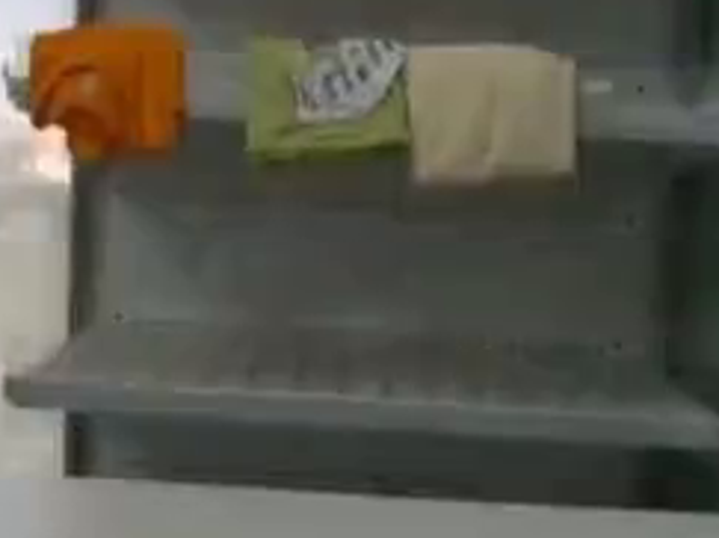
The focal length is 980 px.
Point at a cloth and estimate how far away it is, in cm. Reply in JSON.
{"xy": [495, 90], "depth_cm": 112.7}
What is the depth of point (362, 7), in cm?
149.4
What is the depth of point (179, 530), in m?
0.591
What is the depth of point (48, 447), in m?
1.497
